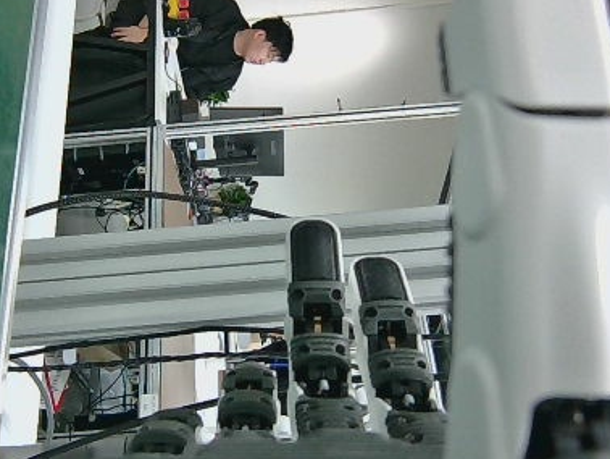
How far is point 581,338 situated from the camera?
0.226ft

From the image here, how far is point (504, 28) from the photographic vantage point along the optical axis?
0.249 ft

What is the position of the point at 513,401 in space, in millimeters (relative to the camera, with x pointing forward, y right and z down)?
(70, 19, 16)

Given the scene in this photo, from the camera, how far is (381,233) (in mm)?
429

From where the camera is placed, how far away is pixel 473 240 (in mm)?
76

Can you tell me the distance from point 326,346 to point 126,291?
256mm

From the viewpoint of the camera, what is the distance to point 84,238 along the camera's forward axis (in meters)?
0.45

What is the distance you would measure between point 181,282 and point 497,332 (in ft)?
1.24

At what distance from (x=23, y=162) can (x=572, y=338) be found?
0.30 metres

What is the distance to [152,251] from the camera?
0.45 metres

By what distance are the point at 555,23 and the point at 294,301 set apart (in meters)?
0.16

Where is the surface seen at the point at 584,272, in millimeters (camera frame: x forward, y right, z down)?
(70, 25, 4)

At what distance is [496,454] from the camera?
0.07m

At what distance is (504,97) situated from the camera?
2.92 inches

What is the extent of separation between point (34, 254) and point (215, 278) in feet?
0.37

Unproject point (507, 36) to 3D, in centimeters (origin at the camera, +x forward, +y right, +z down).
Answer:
(7.6, 2.0, -1.9)

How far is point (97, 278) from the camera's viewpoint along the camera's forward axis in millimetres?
440
